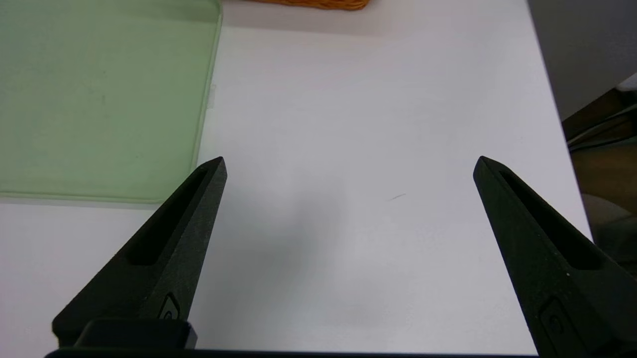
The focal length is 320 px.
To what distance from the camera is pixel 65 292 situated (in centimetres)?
26.5

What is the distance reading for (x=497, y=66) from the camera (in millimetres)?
388

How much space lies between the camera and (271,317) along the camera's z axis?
0.273m

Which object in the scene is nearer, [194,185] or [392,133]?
[194,185]

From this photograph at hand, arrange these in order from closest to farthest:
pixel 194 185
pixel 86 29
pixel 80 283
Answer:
1. pixel 194 185
2. pixel 80 283
3. pixel 86 29

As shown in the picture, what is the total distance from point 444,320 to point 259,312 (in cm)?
16.3

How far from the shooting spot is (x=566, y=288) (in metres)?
0.070

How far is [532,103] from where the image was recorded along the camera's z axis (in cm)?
37.4

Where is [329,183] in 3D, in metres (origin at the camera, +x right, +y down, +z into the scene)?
(0.008, 0.002, 0.318)

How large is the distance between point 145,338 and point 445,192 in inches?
12.33

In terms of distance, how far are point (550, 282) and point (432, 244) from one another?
23.9 centimetres

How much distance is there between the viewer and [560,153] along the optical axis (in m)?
0.353

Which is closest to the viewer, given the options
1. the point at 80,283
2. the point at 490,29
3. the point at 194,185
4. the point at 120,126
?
the point at 194,185

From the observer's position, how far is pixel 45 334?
254mm

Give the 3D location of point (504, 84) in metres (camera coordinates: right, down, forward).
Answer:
(0.217, -0.115, 0.380)

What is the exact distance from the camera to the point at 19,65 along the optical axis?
0.328 metres

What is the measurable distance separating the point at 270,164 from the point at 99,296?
0.847ft

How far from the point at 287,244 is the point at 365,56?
0.234 m

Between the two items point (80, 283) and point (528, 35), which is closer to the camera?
point (80, 283)

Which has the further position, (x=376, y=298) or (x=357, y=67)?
(x=357, y=67)

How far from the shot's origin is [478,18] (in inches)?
16.29

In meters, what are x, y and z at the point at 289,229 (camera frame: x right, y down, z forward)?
(-0.029, 0.045, 0.299)

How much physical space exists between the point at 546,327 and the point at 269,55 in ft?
1.162
